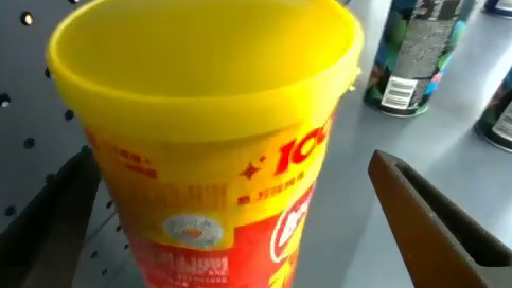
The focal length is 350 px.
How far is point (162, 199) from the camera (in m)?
0.08
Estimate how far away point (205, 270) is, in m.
0.10
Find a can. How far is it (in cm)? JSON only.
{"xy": [431, 5], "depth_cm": 29.6}
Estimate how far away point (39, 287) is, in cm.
8.0
